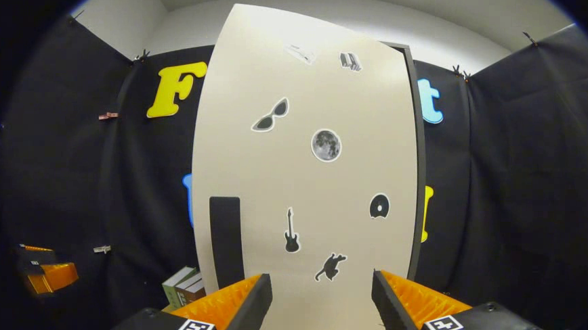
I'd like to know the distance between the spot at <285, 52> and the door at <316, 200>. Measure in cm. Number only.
24.9
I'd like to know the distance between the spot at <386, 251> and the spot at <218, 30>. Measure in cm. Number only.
117.0
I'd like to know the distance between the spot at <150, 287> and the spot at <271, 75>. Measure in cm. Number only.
90.8
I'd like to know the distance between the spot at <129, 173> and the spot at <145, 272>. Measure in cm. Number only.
42.1
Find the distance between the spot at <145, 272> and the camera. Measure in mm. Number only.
580
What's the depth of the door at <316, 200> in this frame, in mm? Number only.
281
